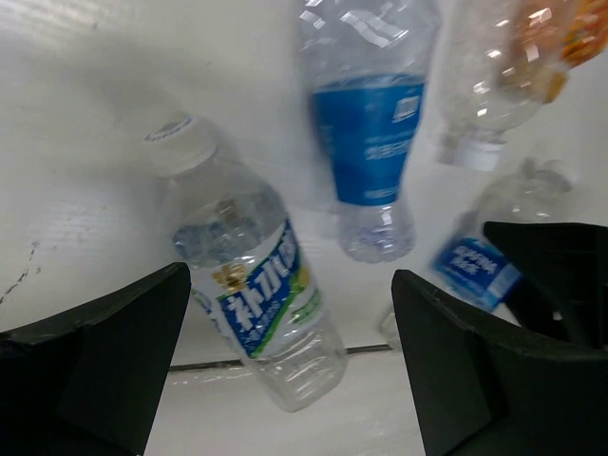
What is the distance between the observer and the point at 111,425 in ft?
0.301

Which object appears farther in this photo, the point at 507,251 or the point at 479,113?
the point at 507,251

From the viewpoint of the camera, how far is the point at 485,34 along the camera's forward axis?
275 millimetres

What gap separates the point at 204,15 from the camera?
18.7 centimetres

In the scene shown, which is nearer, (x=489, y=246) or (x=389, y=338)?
(x=489, y=246)

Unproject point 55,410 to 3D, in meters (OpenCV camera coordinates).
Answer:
(-0.048, 0.035, 0.071)

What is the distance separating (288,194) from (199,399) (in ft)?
0.560

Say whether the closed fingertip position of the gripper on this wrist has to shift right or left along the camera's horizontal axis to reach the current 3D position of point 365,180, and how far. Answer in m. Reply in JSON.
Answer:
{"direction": "right", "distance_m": 0.040}

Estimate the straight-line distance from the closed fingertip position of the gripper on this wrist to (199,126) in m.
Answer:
0.082

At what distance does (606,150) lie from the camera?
42.6cm

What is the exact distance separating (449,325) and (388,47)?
5.99 inches

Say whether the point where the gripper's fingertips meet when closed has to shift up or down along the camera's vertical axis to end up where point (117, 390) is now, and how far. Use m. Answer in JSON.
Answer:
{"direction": "down", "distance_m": 0.024}

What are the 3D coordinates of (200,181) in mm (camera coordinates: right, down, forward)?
(-57, -27, 205)

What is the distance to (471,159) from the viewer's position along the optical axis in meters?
0.270

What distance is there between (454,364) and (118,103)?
18.7 cm

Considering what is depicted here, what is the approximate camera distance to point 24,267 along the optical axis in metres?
0.194

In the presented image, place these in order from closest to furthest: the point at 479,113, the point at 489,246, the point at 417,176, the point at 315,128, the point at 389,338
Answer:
the point at 315,128 → the point at 479,113 → the point at 417,176 → the point at 489,246 → the point at 389,338

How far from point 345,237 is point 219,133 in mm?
97

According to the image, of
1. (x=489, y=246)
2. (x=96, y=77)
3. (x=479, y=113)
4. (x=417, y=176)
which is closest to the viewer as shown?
(x=96, y=77)

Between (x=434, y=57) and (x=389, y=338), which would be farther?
(x=389, y=338)

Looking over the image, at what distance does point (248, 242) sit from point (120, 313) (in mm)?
93

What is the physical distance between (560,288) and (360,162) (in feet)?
0.629

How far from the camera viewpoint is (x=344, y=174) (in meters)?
0.210

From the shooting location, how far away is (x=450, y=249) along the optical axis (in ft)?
1.168

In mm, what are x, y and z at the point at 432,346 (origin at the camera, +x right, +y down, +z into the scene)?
(35, 32, 102)

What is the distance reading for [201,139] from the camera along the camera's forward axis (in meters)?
0.172

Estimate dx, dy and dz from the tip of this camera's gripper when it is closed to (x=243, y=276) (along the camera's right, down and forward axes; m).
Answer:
(-0.024, 0.006, 0.036)
